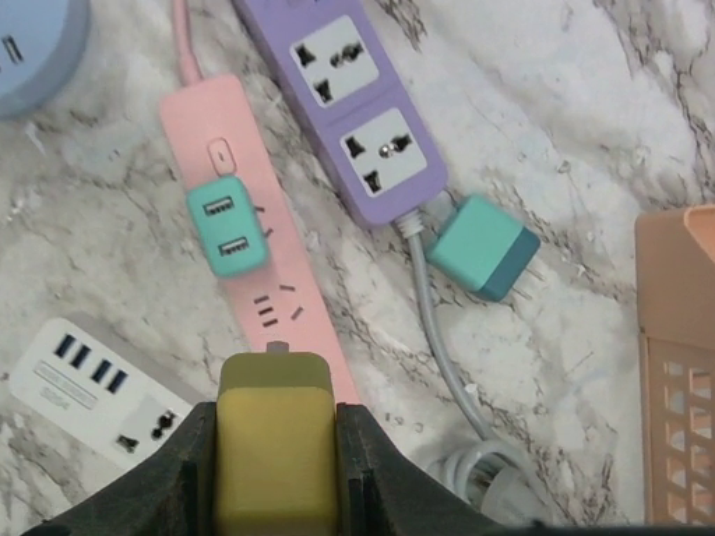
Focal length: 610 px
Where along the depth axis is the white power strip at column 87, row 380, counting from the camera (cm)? 30.4
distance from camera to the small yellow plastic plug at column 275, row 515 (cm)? 11.7
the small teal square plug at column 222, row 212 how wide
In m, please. 0.025
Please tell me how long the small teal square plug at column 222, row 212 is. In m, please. 0.040
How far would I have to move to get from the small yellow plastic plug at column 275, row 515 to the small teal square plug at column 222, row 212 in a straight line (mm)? 166
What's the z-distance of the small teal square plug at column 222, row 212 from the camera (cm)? 25.6
